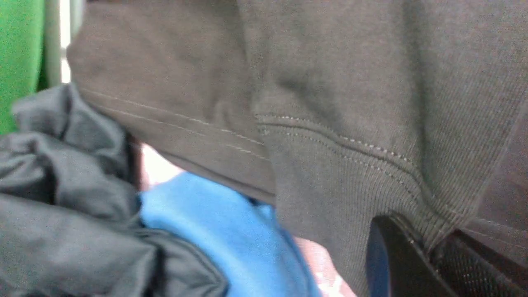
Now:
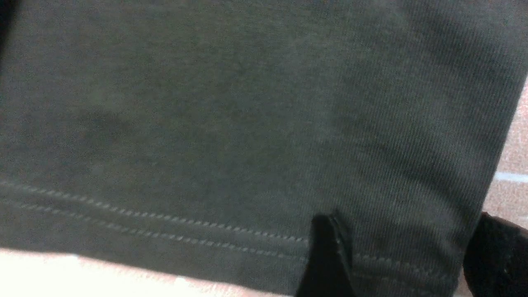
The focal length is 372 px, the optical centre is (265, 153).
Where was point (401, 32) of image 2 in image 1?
out of view
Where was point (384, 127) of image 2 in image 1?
out of view
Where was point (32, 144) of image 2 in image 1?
out of view
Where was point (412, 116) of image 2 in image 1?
out of view
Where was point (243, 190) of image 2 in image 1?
out of view
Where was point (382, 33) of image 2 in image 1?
out of view
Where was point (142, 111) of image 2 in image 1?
out of view
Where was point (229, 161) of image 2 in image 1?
out of view
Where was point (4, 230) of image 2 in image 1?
out of view
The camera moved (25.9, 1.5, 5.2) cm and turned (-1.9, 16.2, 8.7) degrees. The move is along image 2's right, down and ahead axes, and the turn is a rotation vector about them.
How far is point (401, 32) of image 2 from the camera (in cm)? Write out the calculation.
Match in image 1: out of view, so can't triangulate
Depth ≈ 11.0 cm
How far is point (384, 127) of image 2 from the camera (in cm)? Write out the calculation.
Match in image 1: out of view, so can't triangulate
Depth ≈ 11.4 cm
